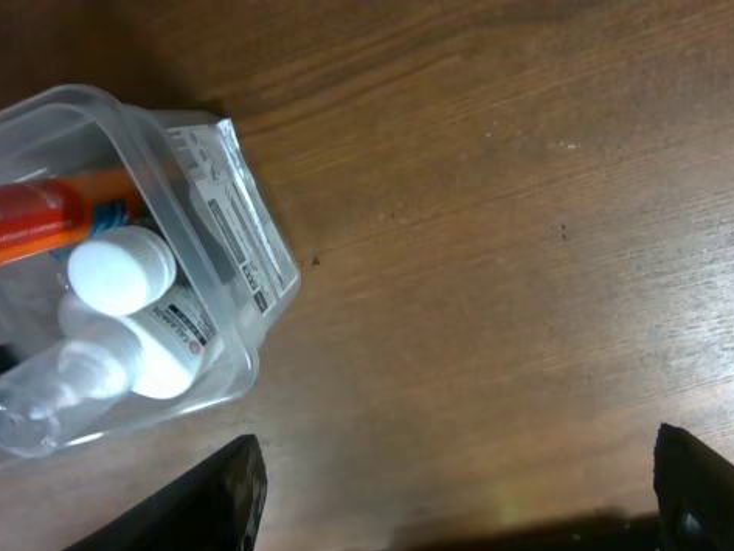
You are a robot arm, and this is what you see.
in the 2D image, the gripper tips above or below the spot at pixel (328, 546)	Above
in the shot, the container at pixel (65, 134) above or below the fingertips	Above
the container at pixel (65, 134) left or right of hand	Left
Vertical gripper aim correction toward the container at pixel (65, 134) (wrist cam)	Up
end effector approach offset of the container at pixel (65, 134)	14.1 centimetres
